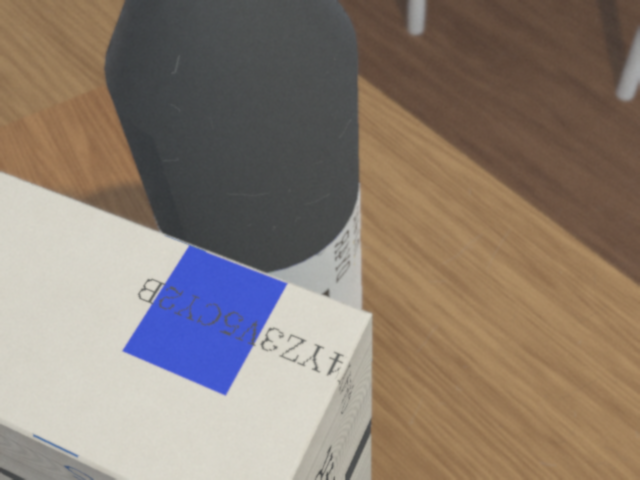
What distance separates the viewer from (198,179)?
0.961ft

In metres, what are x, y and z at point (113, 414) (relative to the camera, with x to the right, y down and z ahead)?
(-0.041, 0.034, 0.172)

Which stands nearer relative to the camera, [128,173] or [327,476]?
[327,476]

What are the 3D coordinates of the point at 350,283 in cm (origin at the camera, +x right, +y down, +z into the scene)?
(1.4, 2.0, 39.6)

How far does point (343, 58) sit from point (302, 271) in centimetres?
9.6

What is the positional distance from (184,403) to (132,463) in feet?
0.049

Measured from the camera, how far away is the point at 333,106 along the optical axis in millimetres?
287

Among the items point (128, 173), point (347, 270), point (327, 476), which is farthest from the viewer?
point (128, 173)

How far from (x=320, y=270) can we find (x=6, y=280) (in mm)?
181

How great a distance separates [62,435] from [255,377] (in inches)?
1.54

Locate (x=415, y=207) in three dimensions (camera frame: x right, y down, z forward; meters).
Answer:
(0.060, -0.020, 0.547)

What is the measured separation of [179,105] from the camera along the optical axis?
0.894ft

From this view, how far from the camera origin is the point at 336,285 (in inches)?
14.92

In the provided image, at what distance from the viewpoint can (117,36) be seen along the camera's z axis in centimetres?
28.6

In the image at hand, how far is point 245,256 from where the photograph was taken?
1.087ft

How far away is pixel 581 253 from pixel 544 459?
13.2 centimetres

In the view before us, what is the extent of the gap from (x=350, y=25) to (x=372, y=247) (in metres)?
0.245

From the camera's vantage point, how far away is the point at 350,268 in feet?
1.264

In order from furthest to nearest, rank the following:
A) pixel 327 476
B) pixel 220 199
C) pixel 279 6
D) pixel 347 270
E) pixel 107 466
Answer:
pixel 347 270
pixel 220 199
pixel 279 6
pixel 327 476
pixel 107 466

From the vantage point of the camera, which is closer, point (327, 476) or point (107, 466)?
point (107, 466)

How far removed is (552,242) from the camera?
1.733 feet

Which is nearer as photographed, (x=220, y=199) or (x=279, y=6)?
(x=279, y=6)

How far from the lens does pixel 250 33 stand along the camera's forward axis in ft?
0.857
